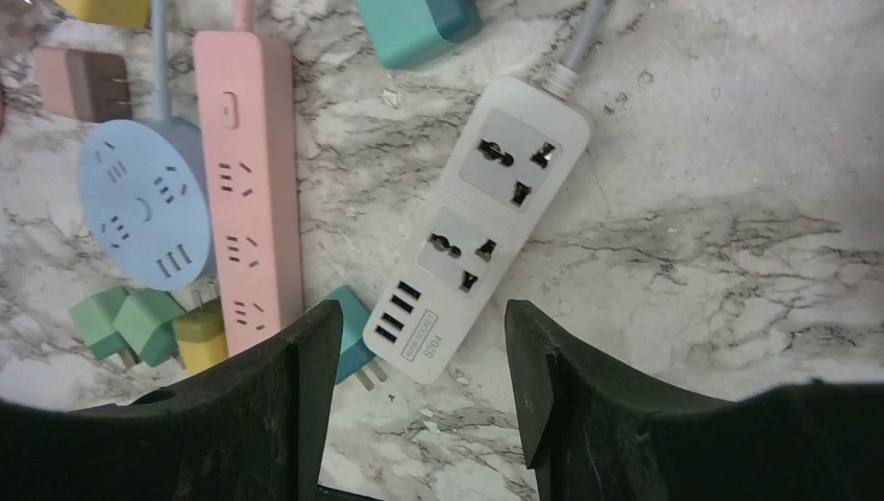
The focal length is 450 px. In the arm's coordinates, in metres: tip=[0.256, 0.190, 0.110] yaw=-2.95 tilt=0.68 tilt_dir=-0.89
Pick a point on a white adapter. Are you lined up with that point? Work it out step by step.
White adapter: at (523, 141)
Spot straight below the gripper: (481, 253)
Error right in the picture ≈ 0.018 m
Error up in the picture ≈ 0.051 m
Picture right, in the arm's axes = (cos(yaw), sin(yaw)) = (cos(-2.95), sin(-2.95)) = (-0.982, -0.190)
Picture up, in the arm's axes = (-sin(yaw), cos(yaw)) = (0.190, -0.982)
Move = error right * picture right + error up * picture up = 0.018 * (-0.982, -0.190) + 0.051 * (0.190, -0.982) = (-0.008, -0.054) m
Goal = tip + move = (0.256, 0.190) + (-0.008, -0.054) = (0.248, 0.136) m
Distance to move = sqrt((-0.008)^2 + (-0.054)^2) = 0.055 m
Lined up (within 0.02 m)? 0.055 >= 0.02, so no
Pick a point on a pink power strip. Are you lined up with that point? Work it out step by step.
Pink power strip: at (244, 60)
Spot straight below the gripper: (481, 253)
Error right in the picture ≈ -0.122 m
Error up in the picture ≈ 0.089 m
Picture right, in the arm's axes = (cos(yaw), sin(yaw)) = (cos(-2.95), sin(-2.95)) = (-0.982, -0.190)
Picture up, in the arm's axes = (-sin(yaw), cos(yaw)) = (0.190, -0.982)
Move = error right * picture right + error up * picture up = -0.122 * (-0.982, -0.190) + 0.089 * (0.190, -0.982) = (0.137, -0.064) m
Goal = tip + move = (0.256, 0.190) + (0.137, -0.064) = (0.393, 0.126) m
Distance to move = sqrt(0.137^2 + (-0.064)^2) = 0.151 m
Lined up (within 0.02 m)? 0.151 >= 0.02, so no
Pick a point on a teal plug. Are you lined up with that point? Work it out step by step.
Teal plug: at (358, 357)
Spot straight below the gripper: (481, 253)
Error right in the picture ≈ -0.073 m
Error up in the picture ≈ -0.070 m
Picture right, in the arm's axes = (cos(yaw), sin(yaw)) = (cos(-2.95), sin(-2.95)) = (-0.982, -0.190)
Picture up, in the arm's axes = (-sin(yaw), cos(yaw)) = (0.190, -0.982)
Move = error right * picture right + error up * picture up = -0.073 * (-0.982, -0.190) + (-0.070) * (0.190, -0.982) = (0.058, 0.083) m
Goal = tip + move = (0.256, 0.190) + (0.058, 0.083) = (0.314, 0.273) m
Distance to move = sqrt(0.058^2 + 0.083^2) = 0.101 m
Lined up (within 0.02 m)? 0.101 >= 0.02, so no
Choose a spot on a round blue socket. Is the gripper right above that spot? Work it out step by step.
Round blue socket: at (142, 172)
Spot straight below the gripper: (481, 253)
Error right in the picture ≈ -0.209 m
Error up in the picture ≈ 0.030 m
Picture right, in the arm's axes = (cos(yaw), sin(yaw)) = (cos(-2.95), sin(-2.95)) = (-0.982, -0.190)
Picture up, in the arm's axes = (-sin(yaw), cos(yaw)) = (0.190, -0.982)
Move = error right * picture right + error up * picture up = -0.209 * (-0.982, -0.190) + 0.030 * (0.190, -0.982) = (0.211, 0.010) m
Goal = tip + move = (0.256, 0.190) + (0.211, 0.010) = (0.467, 0.200) m
Distance to move = sqrt(0.211^2 + 0.010^2) = 0.211 m
Lined up (within 0.02 m)? 0.211 >= 0.02, so no
